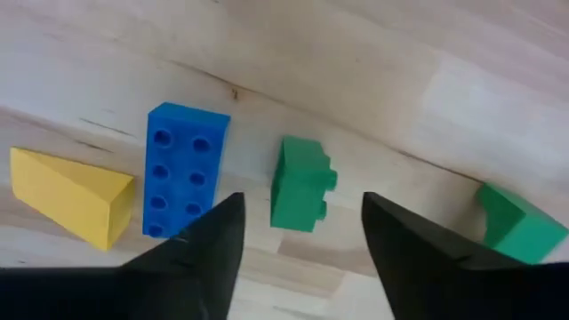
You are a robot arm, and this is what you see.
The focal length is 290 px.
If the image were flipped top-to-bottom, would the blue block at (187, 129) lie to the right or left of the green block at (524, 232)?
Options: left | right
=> left
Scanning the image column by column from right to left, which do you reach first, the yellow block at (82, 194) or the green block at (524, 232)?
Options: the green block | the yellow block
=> the green block
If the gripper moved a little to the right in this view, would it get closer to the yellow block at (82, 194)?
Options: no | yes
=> no
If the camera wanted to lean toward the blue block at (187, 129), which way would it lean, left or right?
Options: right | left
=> left
